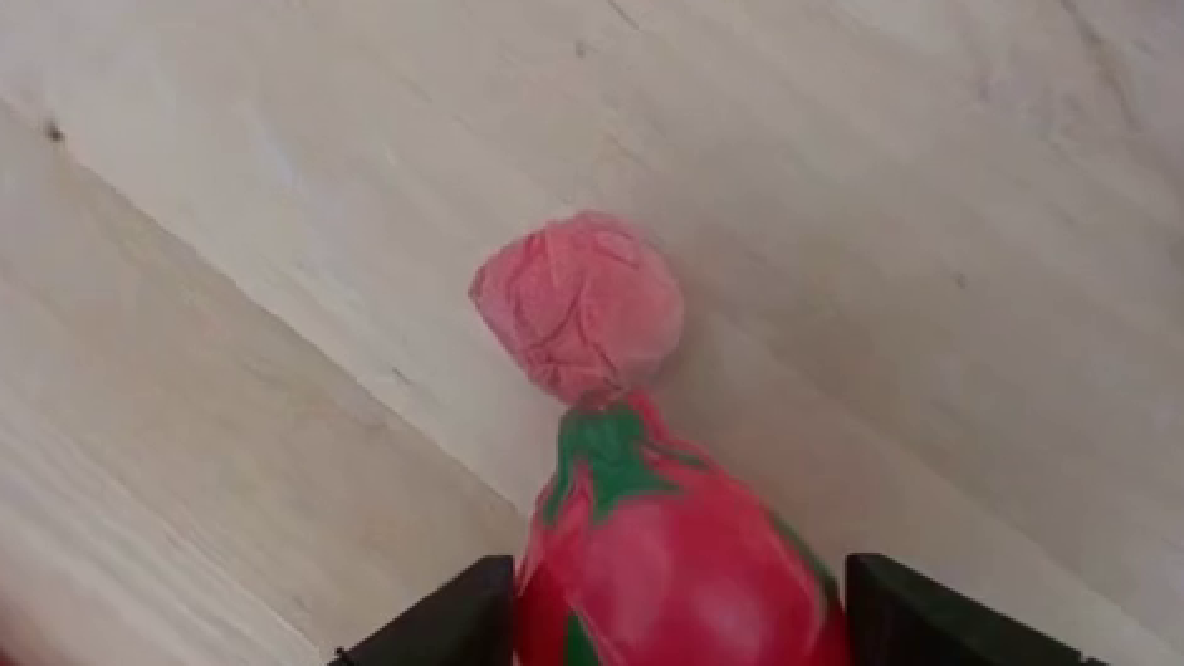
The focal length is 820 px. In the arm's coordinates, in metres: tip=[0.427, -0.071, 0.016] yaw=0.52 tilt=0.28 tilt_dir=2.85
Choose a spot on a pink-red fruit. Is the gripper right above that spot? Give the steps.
Pink-red fruit: pixel (679, 664)
Where the gripper would land: (680, 588)
Gap right in the picture: about 0.002 m
Gap up in the picture: about 0.000 m
Picture right, in the arm's axes = (cos(yaw), sin(yaw)) = (cos(0.52), sin(0.52)) = (0.868, 0.497)
Picture up, in the arm's axes = (-sin(yaw), cos(yaw)) = (-0.497, 0.868)
Move = gap right * picture right + gap up * picture up = 0.002 * (0.868, 0.497) + 0.000 * (-0.497, 0.868) = (0.002, 0.001) m
Goal = tip + move = (0.427, -0.071) + (0.002, 0.001) = (0.429, -0.070) m
Distance to move = sqrt(0.002^2 + 0.001^2) = 0.002 m
Lined up (within 0.02 m)? 0.002 < 0.02, so yes
